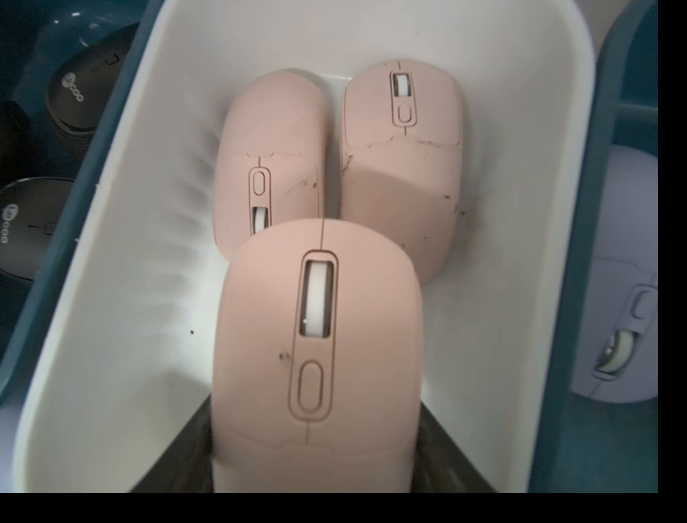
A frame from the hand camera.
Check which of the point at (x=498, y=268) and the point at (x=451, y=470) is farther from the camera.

The point at (x=498, y=268).

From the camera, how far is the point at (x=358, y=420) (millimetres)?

65 millimetres.

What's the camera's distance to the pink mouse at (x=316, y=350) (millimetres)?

67 millimetres.

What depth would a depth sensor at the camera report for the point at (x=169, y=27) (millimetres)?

109 millimetres.

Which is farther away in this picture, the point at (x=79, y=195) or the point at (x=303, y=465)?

The point at (x=79, y=195).

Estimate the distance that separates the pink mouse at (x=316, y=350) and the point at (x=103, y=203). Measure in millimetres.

97 millimetres.

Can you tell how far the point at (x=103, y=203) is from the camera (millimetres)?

100 millimetres.

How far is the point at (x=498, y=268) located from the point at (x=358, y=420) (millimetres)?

78 millimetres.

